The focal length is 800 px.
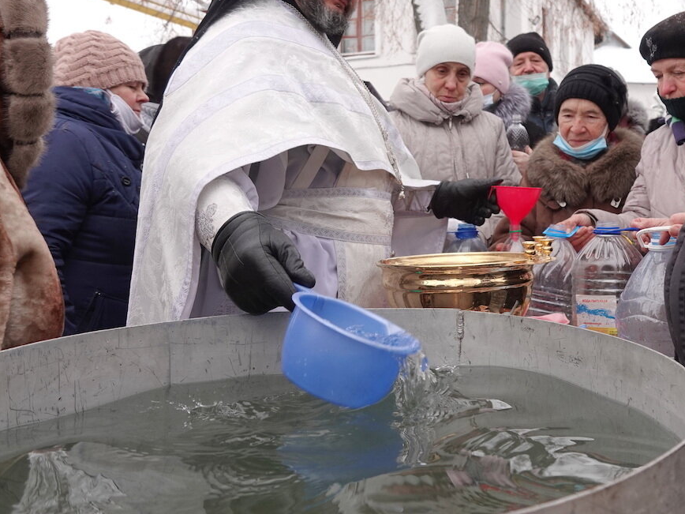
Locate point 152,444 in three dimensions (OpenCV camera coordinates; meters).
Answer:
(-0.31, 0.30, 1.30)

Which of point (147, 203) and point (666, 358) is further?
point (147, 203)

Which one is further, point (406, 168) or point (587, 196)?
point (587, 196)

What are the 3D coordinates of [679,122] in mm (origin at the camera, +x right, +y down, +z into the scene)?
(1504, -598, 3499)

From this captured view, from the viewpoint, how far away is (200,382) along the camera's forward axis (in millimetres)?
1653

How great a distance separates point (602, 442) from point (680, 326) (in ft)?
1.04

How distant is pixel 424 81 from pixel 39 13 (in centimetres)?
299

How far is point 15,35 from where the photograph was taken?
2.01m

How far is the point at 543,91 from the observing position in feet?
20.0

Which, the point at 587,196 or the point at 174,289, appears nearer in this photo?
the point at 174,289

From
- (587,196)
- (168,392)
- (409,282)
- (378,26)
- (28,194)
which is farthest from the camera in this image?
(378,26)

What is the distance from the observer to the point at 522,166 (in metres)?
5.08

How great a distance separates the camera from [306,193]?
232cm

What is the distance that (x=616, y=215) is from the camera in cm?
347

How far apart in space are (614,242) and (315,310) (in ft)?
4.30

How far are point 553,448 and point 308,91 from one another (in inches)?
55.4

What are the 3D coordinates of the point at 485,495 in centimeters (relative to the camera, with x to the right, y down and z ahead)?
(18, 31, 102)

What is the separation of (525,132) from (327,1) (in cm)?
334

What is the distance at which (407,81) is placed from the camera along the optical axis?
15.7ft

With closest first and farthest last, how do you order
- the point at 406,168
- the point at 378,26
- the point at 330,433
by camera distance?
1. the point at 330,433
2. the point at 406,168
3. the point at 378,26

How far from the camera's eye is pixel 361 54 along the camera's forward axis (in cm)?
1767

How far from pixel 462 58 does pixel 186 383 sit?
11.6 ft

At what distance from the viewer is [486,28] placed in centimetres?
986
